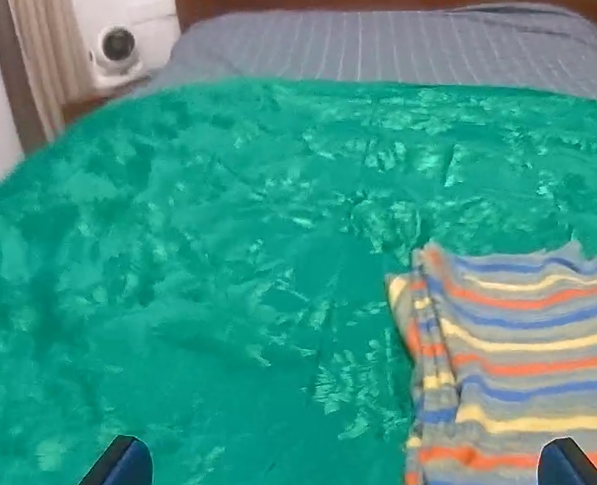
(1) What's the distance from my viewpoint to the blanket located at (198,290)? No need to be exact. Don't use digits.
Solution: Four hundred thirteen millimetres.
(2) Give me the range from the camera to the spot at pixel (355,425). No need to be exact. Don't use digits.
Solution: Two hundred seventy-five millimetres.
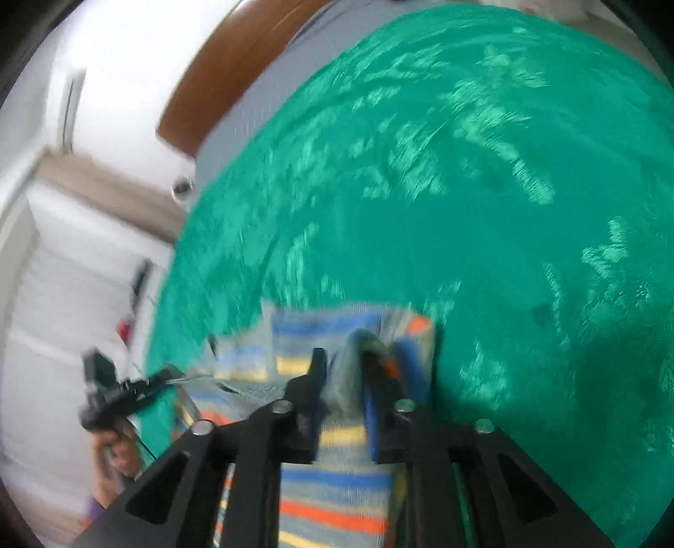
(3) What's the distance from my viewpoint to the spot at pixel (452,457)? No need to be exact. Don't use digits.
Solution: Sixty-three millimetres.
(4) Give me the range from the camera to the spot at pixel (128,186). No need to be exact. Don't use digits.
Solution: One thousand five hundred seventy-nine millimetres.
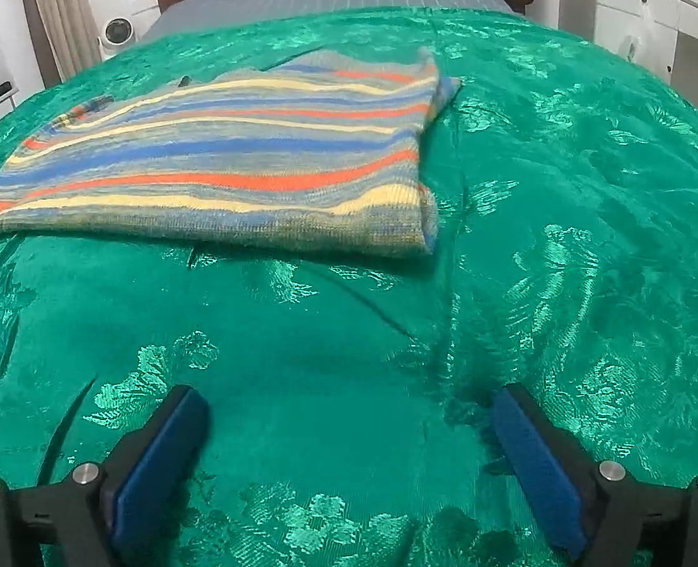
(5) What's the distance from my viewpoint to the spot at pixel (262,26)? No need to be exact. Don't use digits.
Solution: Seven hundred forty-four millimetres.
(6) Give me the range from the camera to the spot at pixel (566,342). No need to be exact. Don't use digits.
Solution: Ninety-eight millimetres.
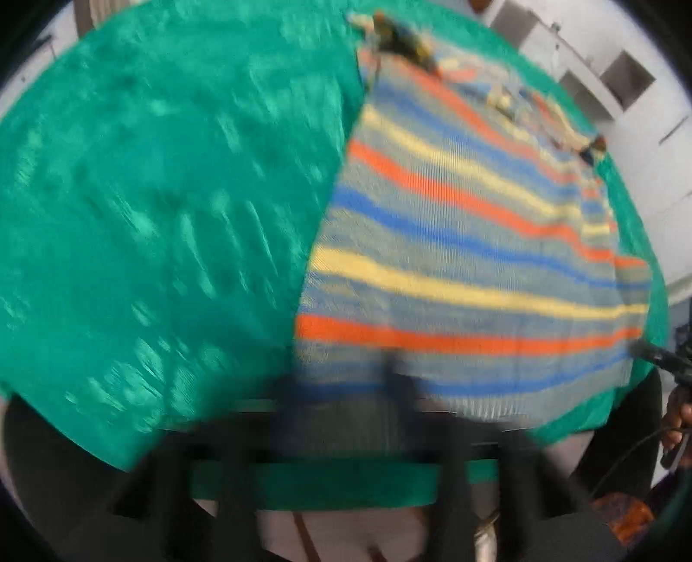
(7) What's the distance from my viewpoint to the spot at pixel (237,186)? No need to be exact. Don't use digits.
Solution: One hundred ten millimetres.
(8) Give me the range from the camera to the small striped knit sweater located at (467,242). No need to be exact. Don't use digits.
Solution: One hundred thirty-two millimetres.
